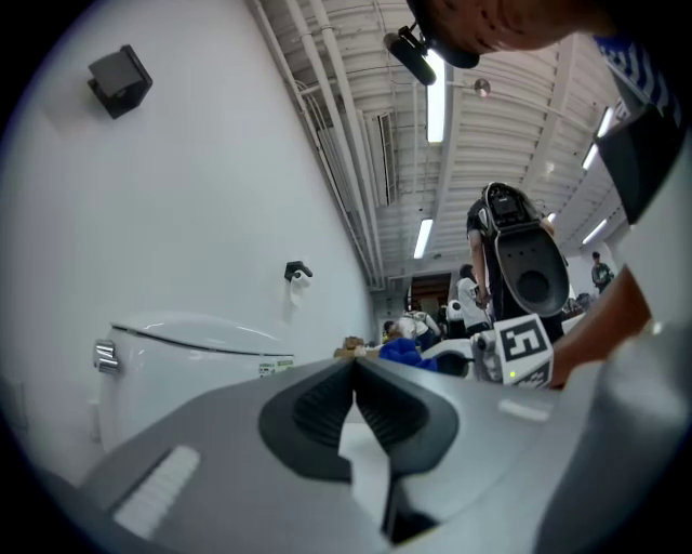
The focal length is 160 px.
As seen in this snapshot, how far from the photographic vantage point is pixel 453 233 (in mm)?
3156

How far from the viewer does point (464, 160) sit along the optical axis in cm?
178.0

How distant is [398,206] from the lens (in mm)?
2626

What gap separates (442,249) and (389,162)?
107.23 inches

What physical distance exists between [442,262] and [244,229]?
160.98 inches

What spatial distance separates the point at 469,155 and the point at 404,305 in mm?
3429

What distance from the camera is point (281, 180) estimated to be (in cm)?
93.4

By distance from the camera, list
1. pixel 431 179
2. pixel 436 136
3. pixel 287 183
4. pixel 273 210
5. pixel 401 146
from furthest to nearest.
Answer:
pixel 431 179 > pixel 401 146 > pixel 436 136 > pixel 287 183 > pixel 273 210

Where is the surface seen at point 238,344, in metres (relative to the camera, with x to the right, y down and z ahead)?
(-0.194, 0.122, 0.242)

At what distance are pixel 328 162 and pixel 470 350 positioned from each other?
2106mm

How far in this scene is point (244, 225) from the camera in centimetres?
63.7

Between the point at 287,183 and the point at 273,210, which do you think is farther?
the point at 287,183

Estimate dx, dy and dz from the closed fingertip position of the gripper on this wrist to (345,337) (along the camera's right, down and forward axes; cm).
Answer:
(-4.8, 71.4, 184.6)

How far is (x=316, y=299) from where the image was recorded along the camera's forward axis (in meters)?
1.301

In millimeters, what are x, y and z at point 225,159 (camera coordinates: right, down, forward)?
(-520, -490, 502)

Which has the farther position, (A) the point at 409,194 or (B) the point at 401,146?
(A) the point at 409,194

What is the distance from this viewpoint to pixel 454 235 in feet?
10.577

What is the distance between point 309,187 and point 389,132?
1.146 metres

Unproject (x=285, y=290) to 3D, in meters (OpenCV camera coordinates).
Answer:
(-0.364, 0.087, 0.909)

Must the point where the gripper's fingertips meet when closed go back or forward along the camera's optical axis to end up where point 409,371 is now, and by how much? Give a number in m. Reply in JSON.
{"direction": "back", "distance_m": 0.029}

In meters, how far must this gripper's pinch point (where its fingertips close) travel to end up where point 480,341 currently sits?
0.194

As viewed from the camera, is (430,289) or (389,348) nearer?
(389,348)

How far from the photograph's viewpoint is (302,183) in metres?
1.226

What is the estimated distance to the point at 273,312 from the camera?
2.546 ft

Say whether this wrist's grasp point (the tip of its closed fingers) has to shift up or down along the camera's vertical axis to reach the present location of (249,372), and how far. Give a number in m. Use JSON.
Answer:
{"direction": "down", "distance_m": 0.127}

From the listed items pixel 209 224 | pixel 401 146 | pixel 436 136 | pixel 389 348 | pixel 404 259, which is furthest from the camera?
pixel 404 259

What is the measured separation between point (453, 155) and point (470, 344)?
2514 millimetres
